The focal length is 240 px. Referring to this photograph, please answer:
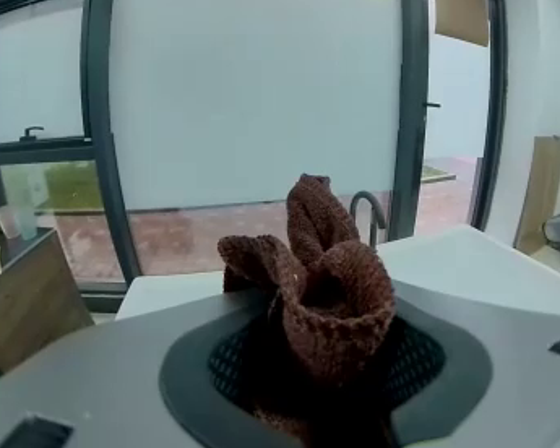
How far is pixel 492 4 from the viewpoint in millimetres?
859

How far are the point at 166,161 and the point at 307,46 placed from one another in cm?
88.0

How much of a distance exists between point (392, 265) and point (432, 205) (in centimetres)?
95.8

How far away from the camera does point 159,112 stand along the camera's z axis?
39.77 inches

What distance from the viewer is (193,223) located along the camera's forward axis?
4.215ft

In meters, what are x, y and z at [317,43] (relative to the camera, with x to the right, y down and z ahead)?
(0.160, -0.854, 0.947)

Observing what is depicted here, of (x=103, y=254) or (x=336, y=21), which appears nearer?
(x=336, y=21)

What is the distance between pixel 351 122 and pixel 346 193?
0.406 metres

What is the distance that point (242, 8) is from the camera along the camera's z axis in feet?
2.738

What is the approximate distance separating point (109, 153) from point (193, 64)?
0.571 metres

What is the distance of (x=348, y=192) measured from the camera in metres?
1.342

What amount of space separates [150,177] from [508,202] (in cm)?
240.0

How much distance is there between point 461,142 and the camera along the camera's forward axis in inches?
52.10

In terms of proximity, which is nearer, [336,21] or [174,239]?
[336,21]

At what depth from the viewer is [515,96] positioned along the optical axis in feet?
3.603

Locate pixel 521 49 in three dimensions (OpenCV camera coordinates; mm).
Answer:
(1654, -1097, 899)

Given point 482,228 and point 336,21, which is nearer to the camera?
point 336,21

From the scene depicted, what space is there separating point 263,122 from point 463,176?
57.85 inches

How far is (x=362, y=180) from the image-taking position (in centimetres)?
132.4

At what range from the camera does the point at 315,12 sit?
2.862 ft

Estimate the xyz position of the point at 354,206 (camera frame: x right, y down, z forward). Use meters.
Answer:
(0.260, -0.054, 0.836)
